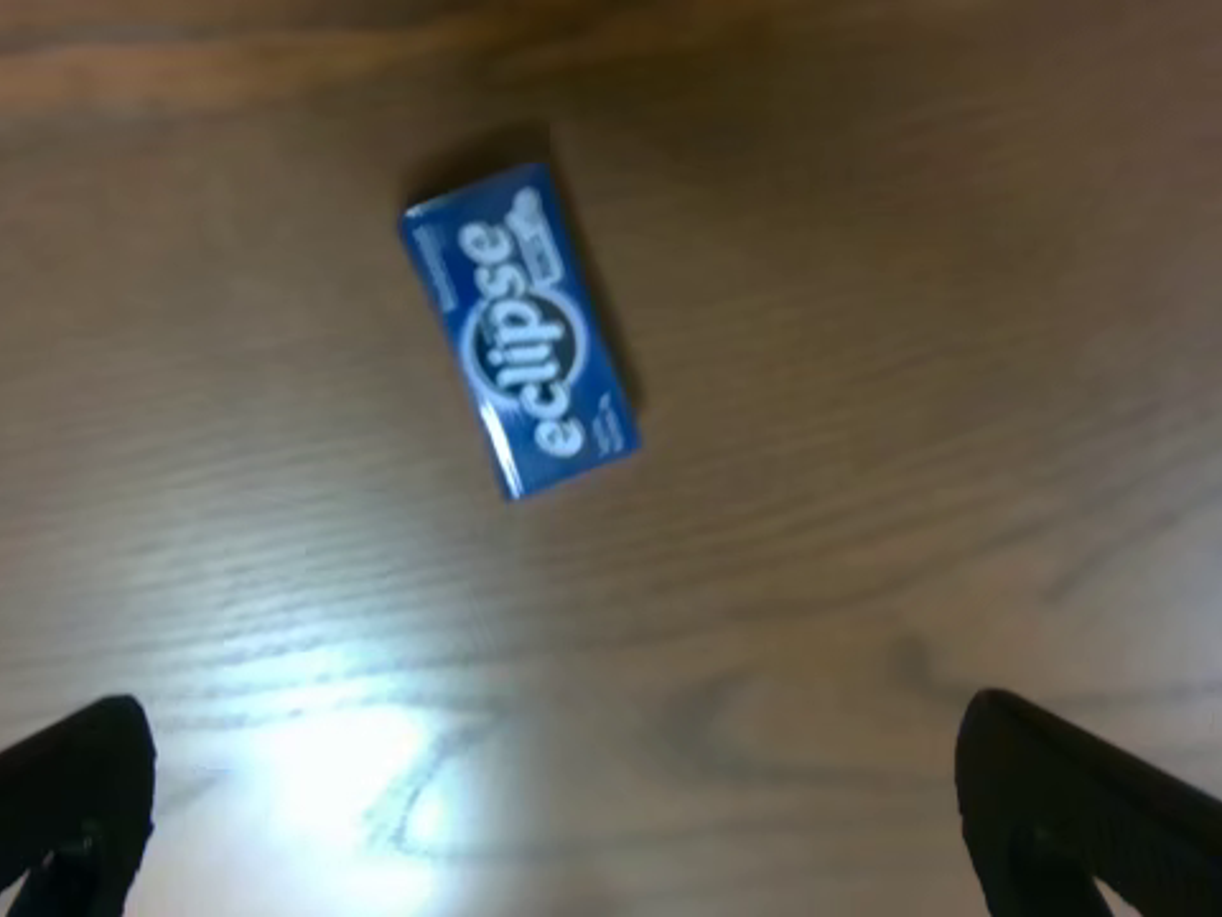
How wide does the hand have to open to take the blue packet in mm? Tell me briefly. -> Around 35mm, I'd say.
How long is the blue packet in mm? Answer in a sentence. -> I'd guess 75mm.
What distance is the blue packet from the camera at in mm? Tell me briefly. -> Looks like 199mm.
